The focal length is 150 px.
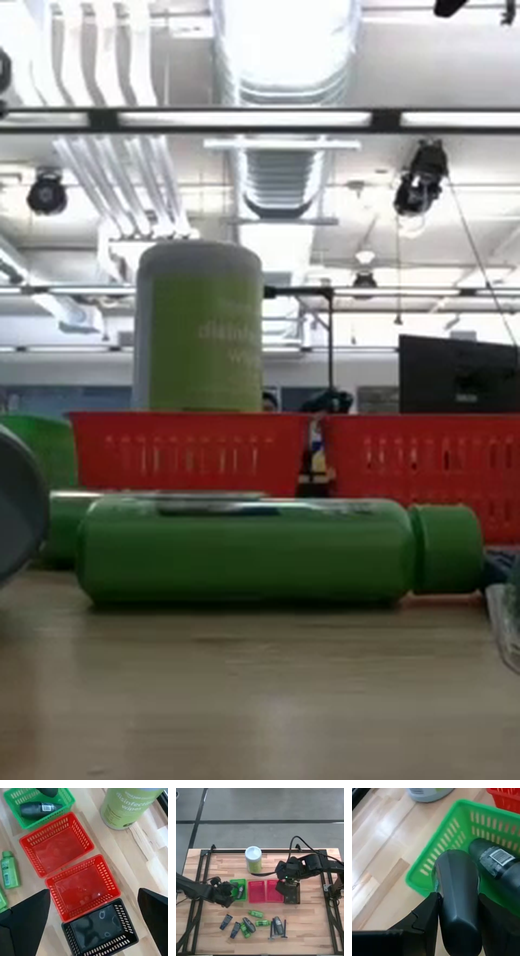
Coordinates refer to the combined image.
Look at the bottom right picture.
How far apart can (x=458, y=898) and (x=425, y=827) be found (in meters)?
0.185

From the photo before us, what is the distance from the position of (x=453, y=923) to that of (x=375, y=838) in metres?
0.248

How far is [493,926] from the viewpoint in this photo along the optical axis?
0.070m

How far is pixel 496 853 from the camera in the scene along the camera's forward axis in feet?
0.517

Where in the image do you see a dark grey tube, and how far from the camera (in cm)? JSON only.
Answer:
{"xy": [456, 889], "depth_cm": 9.3}

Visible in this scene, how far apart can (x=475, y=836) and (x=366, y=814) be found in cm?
23.6

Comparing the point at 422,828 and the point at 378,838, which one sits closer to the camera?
the point at 422,828

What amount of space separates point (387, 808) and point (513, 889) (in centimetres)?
26.7

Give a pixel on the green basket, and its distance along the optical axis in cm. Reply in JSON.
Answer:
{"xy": [427, 864], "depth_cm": 17.1}

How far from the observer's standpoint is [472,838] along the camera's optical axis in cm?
19.9

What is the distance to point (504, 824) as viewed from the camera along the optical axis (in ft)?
0.491

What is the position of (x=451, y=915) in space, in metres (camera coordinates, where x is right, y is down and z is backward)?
(0.009, 0.024, -0.083)

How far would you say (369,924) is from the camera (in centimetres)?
22.6

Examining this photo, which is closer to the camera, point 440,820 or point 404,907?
point 404,907

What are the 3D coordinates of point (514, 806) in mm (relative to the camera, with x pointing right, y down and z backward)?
(83, -70, -157)

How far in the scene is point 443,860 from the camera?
11.5 centimetres

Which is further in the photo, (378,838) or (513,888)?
(378,838)

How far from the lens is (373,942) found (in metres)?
0.036

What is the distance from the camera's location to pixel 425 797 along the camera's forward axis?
246 mm
